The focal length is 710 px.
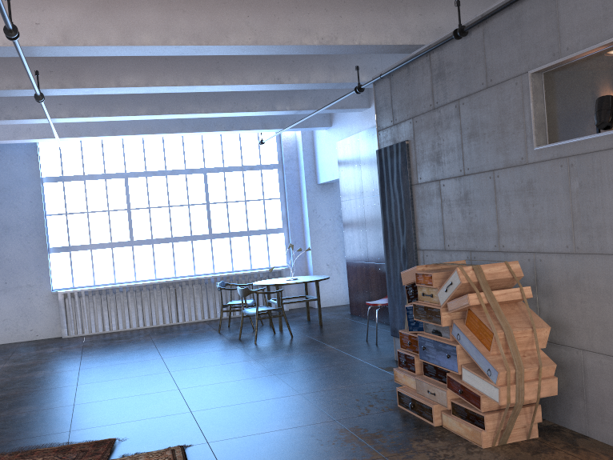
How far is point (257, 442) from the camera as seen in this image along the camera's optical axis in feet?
18.5

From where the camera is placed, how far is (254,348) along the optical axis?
10.1 metres

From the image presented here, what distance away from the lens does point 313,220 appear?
14318 millimetres

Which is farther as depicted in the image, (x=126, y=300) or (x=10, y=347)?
(x=126, y=300)

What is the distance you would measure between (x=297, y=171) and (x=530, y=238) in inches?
370

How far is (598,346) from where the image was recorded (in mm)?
4866

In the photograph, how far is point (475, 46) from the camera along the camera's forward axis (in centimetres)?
612

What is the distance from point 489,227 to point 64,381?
18.9 feet

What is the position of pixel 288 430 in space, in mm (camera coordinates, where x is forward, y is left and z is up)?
(5906, 149, -1677)

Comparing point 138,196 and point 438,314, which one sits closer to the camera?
point 438,314

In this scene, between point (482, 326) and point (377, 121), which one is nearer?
point (482, 326)

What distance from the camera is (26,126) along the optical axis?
11.7m

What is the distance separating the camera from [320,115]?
13.1 metres

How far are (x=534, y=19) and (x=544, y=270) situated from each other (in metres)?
1.89

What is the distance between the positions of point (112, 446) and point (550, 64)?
4.54 metres

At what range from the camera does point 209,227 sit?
14.2 m

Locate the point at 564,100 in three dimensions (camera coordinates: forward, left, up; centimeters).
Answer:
(518, -190, 95)

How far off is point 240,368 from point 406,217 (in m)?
2.85

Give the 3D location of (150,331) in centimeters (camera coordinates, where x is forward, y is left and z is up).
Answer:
(1296, 283, -185)

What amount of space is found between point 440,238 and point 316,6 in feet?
8.56

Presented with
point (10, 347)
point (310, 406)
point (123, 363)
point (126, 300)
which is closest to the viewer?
point (310, 406)

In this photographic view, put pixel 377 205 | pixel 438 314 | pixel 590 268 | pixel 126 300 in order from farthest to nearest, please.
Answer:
pixel 126 300
pixel 377 205
pixel 438 314
pixel 590 268

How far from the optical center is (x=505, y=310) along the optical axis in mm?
5193
